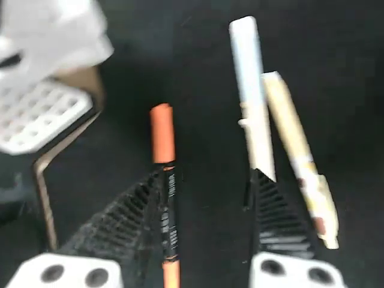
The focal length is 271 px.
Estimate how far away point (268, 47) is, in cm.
21.7
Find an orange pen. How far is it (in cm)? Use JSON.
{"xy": [162, 134], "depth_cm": 19.6}
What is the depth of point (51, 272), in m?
0.074
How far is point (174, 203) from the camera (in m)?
0.208
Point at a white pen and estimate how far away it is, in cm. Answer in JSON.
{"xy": [249, 90], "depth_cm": 21.2}
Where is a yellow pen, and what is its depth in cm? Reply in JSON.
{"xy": [298, 155], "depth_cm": 21.1}
